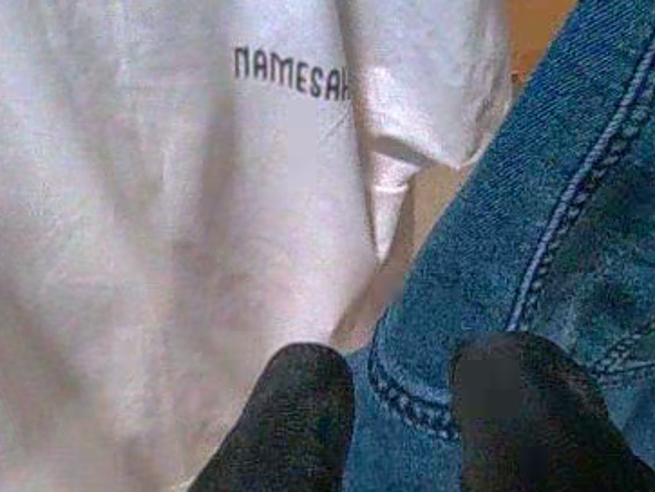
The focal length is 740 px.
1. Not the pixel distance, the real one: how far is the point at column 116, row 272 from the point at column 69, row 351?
5.4 centimetres
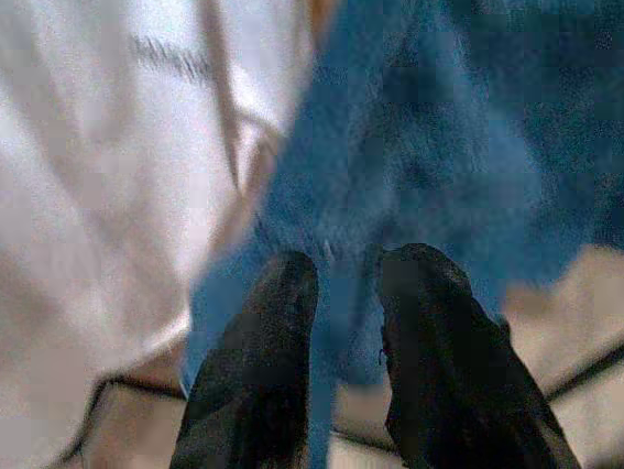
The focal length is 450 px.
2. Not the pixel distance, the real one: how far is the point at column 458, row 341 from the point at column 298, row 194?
5.6 centimetres
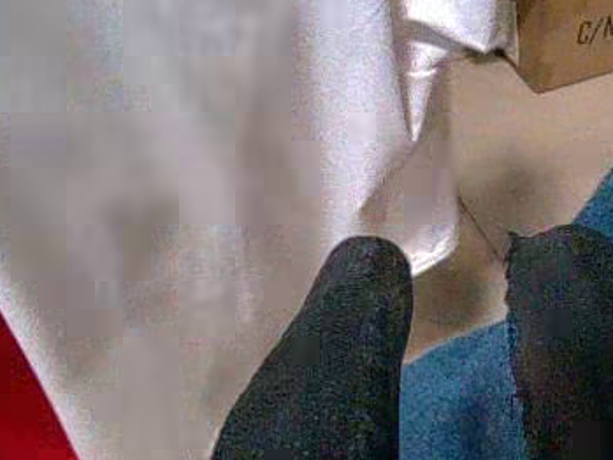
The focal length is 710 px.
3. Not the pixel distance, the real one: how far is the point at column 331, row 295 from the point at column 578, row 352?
2.8 centimetres
